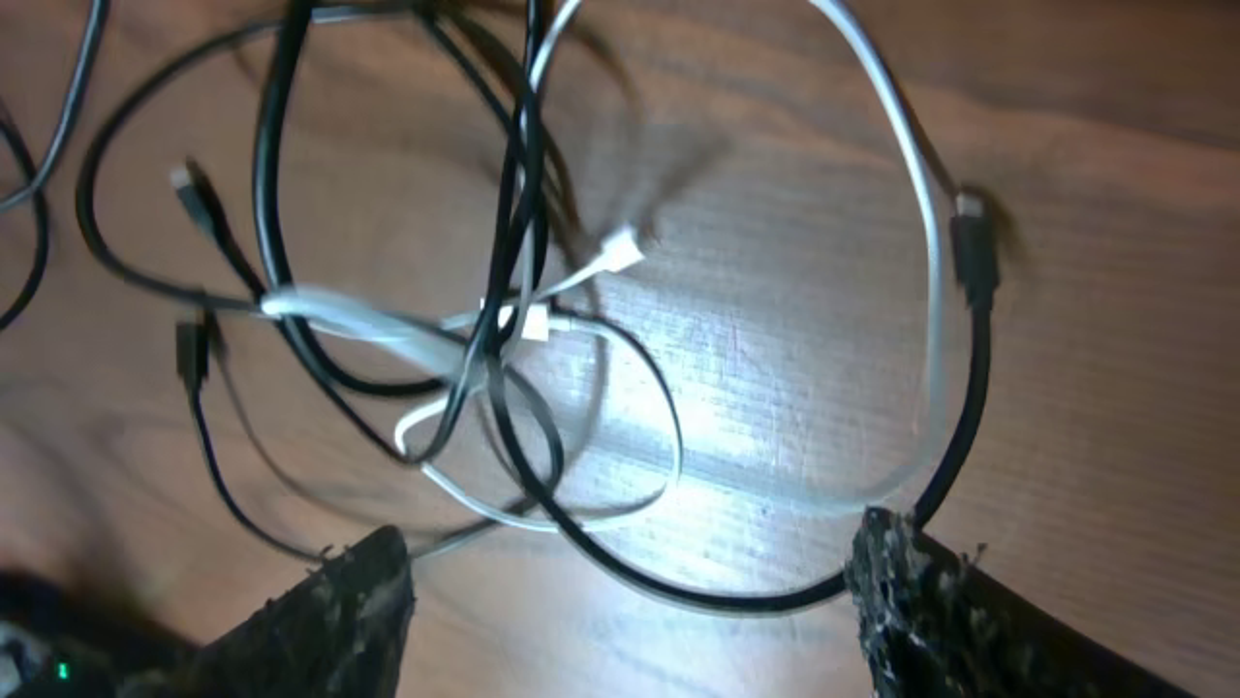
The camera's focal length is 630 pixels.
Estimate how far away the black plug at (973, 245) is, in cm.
18.6
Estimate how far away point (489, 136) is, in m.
0.213
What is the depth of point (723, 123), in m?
0.189
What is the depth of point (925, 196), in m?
0.180
